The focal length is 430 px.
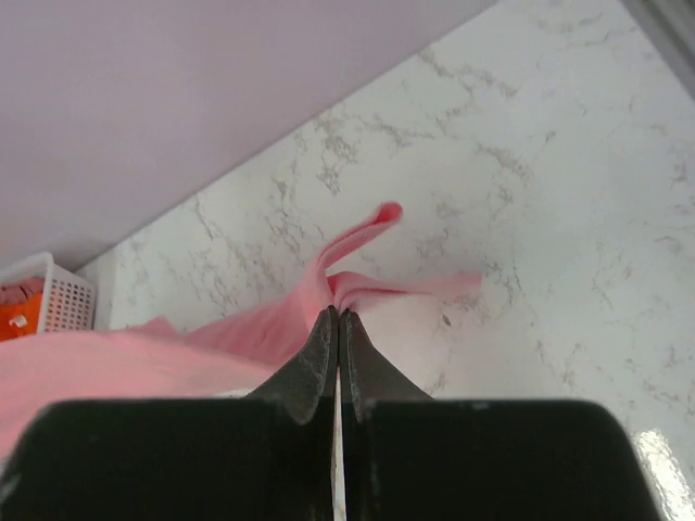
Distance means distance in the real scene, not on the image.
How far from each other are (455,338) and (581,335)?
0.114 metres

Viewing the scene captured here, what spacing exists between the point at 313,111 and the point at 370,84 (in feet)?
0.294

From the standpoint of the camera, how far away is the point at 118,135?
1.855 feet

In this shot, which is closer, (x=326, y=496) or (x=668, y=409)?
(x=326, y=496)

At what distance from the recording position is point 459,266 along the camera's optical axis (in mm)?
449

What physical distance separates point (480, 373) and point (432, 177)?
0.224m

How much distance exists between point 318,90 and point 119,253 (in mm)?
493

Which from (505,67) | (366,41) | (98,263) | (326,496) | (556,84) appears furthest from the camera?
(98,263)

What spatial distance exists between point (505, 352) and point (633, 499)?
15.91 inches

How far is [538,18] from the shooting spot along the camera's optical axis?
473mm

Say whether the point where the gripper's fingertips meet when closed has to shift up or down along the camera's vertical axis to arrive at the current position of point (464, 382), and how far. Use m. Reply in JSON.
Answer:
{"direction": "down", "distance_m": 0.098}

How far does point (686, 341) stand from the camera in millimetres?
337

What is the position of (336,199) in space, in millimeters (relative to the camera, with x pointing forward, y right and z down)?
(557, -12, -82)

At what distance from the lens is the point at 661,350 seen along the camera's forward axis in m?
0.343

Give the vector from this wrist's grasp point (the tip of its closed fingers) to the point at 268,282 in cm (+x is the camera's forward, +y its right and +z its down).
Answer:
(43.1, -10.3, 0.8)

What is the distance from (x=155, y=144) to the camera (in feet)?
1.956

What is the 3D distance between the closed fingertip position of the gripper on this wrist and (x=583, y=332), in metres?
0.314

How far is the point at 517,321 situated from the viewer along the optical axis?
406 millimetres

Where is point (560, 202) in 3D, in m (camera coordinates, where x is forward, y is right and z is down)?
(0.412, 0.211, -0.058)

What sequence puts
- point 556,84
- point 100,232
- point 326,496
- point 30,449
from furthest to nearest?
1. point 100,232
2. point 556,84
3. point 326,496
4. point 30,449

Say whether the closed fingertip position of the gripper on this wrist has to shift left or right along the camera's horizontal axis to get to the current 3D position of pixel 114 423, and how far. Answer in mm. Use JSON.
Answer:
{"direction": "left", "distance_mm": 16}

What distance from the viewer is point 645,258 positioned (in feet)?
1.196

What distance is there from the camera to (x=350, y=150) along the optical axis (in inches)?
22.26

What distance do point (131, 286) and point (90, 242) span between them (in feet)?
0.422

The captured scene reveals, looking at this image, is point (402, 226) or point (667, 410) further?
point (402, 226)

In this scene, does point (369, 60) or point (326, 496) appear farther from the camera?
point (369, 60)

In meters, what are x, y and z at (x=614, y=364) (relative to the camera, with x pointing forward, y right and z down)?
(0.357, 0.228, 0.087)
